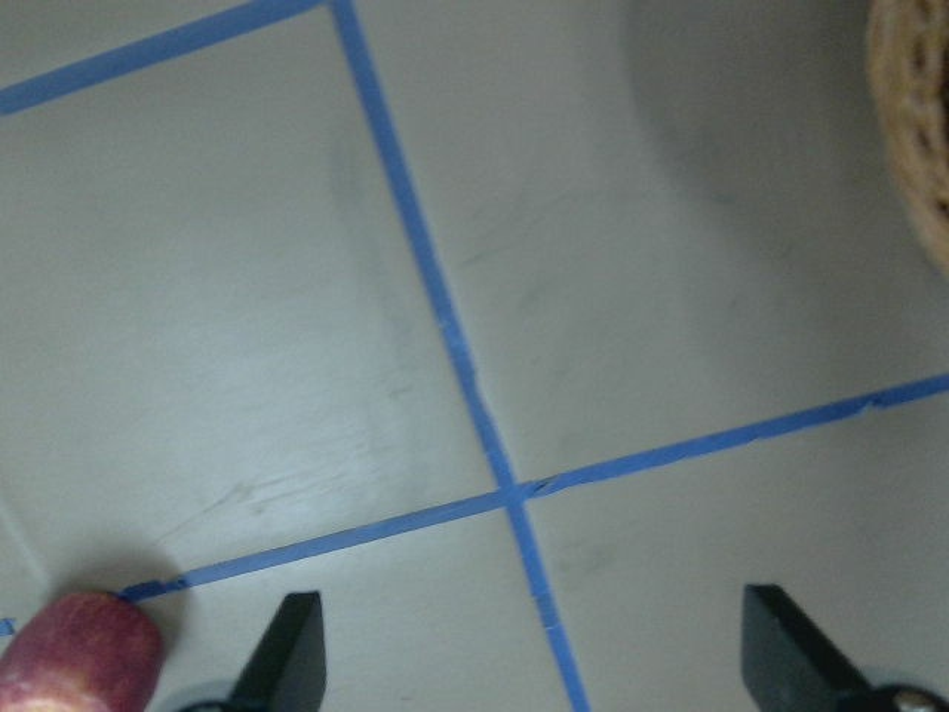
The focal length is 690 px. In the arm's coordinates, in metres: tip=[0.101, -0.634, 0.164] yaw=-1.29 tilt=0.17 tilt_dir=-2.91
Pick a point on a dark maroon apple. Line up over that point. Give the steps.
Dark maroon apple: pixel (86, 656)
Spot straight below the gripper: (506, 382)
Error right in the picture ≈ -0.198 m
Error up in the picture ≈ -0.119 m
Picture right, in the arm's axes = (cos(yaw), sin(yaw)) = (cos(-1.29), sin(-1.29)) = (0.277, -0.961)
Picture up, in the arm's axes = (-sin(yaw), cos(yaw)) = (0.961, 0.277)
Move = error right · picture right + error up · picture up = -0.198 · (0.277, -0.961) + (-0.119) · (0.961, 0.277) = (-0.169, 0.157) m
Goal = tip + move = (0.101, -0.634) + (-0.169, 0.157) = (-0.068, -0.477) m
Length of the move = √((-0.169)² + 0.157²) = 0.231 m
Lined up before moving (within 0.02 m)? 0.231 ≥ 0.02, so no
